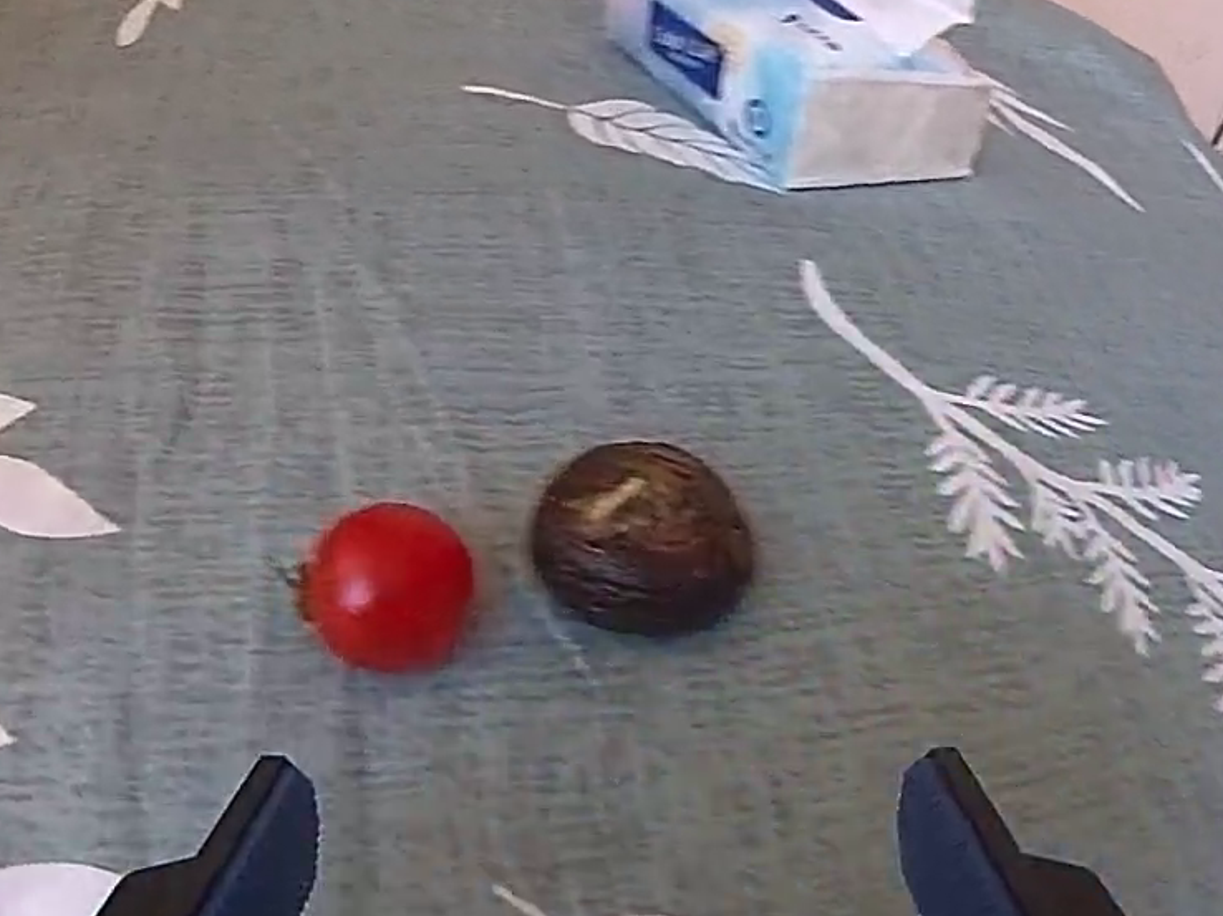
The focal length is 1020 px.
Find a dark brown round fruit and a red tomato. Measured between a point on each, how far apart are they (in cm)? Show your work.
Dark brown round fruit: pixel (640, 540), depth: about 17.8 cm
Red tomato: pixel (383, 585), depth: about 16.1 cm
Offset in the image plane: about 4.2 cm
Depth offset = 17.8 - 16.1 = 1.7 cm
Distance = sqrt(offset in the image plane^2 + depth offset^2) = sqrt(4.2^2 + 1.7^2) = 4.5 cm
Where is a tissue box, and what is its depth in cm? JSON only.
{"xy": [769, 55], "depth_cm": 28.9}
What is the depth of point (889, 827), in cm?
17.0
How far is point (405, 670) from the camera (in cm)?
16.9
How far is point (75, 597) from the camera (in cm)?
16.9
